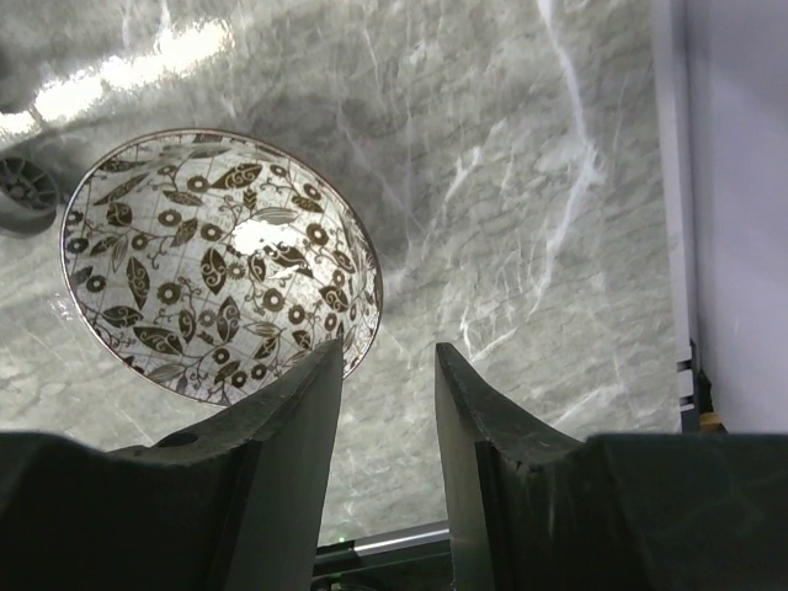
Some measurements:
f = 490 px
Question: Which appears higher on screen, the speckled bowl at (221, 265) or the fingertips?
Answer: The speckled bowl at (221, 265) is higher in the image.

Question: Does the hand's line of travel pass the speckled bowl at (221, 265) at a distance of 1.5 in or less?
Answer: No.

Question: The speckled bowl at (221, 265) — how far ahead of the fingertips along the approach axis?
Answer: Close to 72 mm.

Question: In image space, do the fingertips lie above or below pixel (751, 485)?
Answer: The fingertips appear above pixel (751, 485) in the image.

